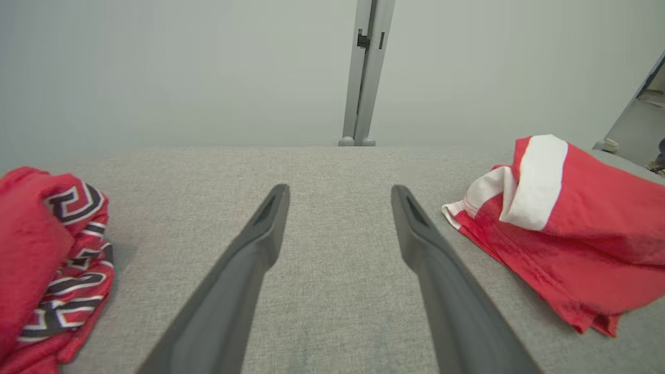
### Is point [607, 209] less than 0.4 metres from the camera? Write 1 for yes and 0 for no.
1

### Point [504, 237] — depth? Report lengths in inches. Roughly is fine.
Somewhere near 9 inches.

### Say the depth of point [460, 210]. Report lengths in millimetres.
260 millimetres or so.

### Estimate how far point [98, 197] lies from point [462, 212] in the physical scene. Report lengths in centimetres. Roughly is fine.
Around 30 centimetres.

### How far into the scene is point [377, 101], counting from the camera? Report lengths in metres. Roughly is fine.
Maybe 0.65 metres.

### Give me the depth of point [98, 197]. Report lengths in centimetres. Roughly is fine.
Close to 16 centimetres.

